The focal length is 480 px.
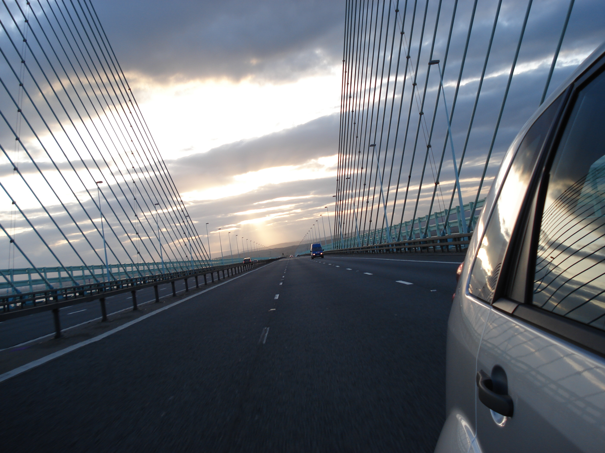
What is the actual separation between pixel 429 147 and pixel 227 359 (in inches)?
1085

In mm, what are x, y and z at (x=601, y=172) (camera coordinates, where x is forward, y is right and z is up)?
(1554, 963, 175)

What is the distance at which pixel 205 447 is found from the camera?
3562 mm

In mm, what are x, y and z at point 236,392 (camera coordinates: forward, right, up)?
(5020, -683, -1734)

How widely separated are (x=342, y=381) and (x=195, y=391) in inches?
63.3

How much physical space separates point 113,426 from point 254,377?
1708 mm

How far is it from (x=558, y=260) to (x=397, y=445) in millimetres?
2117

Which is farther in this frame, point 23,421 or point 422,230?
point 422,230

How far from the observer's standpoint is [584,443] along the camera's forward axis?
42.5 inches

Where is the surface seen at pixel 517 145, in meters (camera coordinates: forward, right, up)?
(2.21, 0.98, 0.37)

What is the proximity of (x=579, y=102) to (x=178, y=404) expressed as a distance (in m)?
4.46

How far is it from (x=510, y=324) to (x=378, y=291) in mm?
11713

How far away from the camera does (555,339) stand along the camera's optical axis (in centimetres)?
136

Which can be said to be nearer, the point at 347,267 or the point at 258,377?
the point at 258,377

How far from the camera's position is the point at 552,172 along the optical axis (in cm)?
176

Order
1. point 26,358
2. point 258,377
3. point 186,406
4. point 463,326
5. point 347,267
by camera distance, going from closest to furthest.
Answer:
point 463,326 < point 186,406 < point 258,377 < point 26,358 < point 347,267

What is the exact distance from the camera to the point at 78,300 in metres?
11.9

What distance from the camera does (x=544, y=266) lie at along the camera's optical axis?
167cm

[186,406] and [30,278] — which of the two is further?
[30,278]

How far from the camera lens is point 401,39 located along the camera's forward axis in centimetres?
3588

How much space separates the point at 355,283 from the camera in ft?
55.6

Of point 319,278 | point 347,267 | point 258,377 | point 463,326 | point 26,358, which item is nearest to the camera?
point 463,326

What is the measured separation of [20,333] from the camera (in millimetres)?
15109
